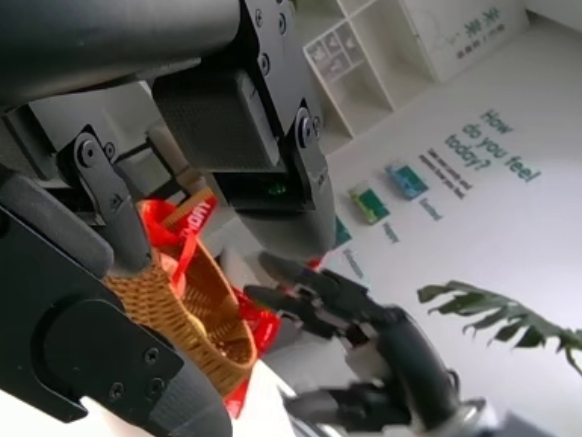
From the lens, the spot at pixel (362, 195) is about 12.6 feet away.
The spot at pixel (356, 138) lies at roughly 13.7 feet from the camera.
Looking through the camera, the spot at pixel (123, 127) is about 13.1 feet away.
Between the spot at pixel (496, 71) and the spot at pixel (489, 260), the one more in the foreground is the spot at pixel (489, 260).
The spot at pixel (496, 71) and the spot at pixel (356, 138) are 3.2 feet apart.
